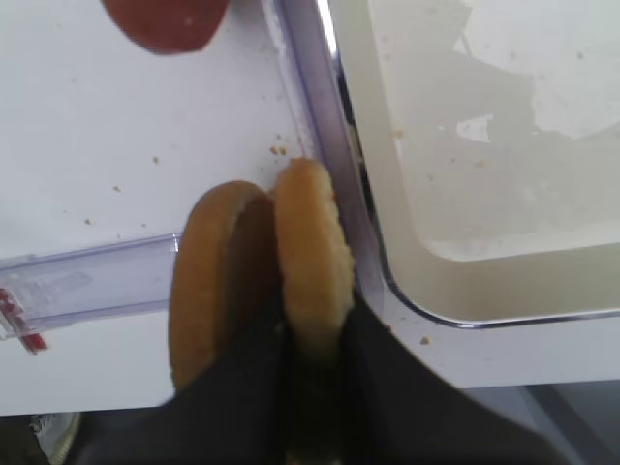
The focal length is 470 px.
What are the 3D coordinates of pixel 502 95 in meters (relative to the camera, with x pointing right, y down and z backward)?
(0.058, -0.035, -0.146)

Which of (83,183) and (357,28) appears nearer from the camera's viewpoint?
(357,28)

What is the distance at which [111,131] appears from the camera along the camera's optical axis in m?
0.175

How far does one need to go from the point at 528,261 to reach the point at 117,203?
15.7 centimetres

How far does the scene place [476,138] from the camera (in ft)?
0.504

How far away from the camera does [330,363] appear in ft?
0.322

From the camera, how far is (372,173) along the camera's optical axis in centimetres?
14.4

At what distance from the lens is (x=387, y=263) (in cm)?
15.5

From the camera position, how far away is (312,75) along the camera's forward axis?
0.155 metres

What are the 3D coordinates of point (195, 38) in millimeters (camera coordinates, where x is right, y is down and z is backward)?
(-27, -40, -112)

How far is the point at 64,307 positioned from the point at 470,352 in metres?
0.184

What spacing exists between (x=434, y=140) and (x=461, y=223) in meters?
0.033

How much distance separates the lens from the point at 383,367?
0.078 meters

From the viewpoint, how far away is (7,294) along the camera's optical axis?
0.736 ft

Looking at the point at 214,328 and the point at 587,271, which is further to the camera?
the point at 587,271

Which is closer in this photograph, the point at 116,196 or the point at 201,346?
the point at 201,346

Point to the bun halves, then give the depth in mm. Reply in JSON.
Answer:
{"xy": [312, 257], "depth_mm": 103}

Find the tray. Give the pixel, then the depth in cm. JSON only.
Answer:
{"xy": [408, 261], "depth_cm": 16.8}

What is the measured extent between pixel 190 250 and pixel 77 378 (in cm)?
18.3
